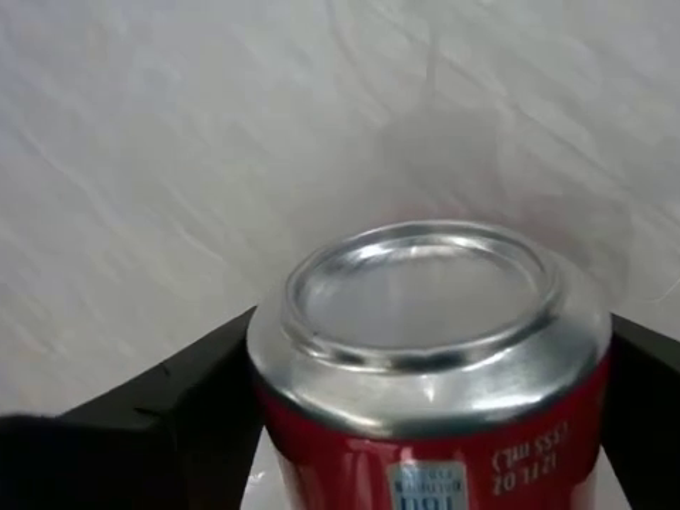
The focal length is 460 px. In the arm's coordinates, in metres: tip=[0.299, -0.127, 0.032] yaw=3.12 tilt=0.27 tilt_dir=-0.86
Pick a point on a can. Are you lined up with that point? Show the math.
Can: pixel (429, 333)
Going straight down, the gripper lands at: (423, 334)
Error right in the picture ≈ 0.004 m
Error up in the picture ≈ 0.009 m
Picture right, in the arm's axes = (cos(yaw), sin(yaw)) = (cos(3.12), sin(3.12)) = (-1.000, 0.022)
Picture up, in the arm's axes = (-sin(yaw), cos(yaw)) = (-0.022, -1.000)
Move = error right · picture right + error up · picture up = 0.004 · (-1.000, 0.022) + 0.009 · (-0.022, -1.000) = (-0.004, -0.009) m
Goal = tip + move = (0.299, -0.127) + (-0.004, -0.009) = (0.295, -0.136) m
Length of the move = √((-0.004)² + (-0.009)²) = 0.010 m
Lined up (within 0.02 m)? 0.010 < 0.02, so yes
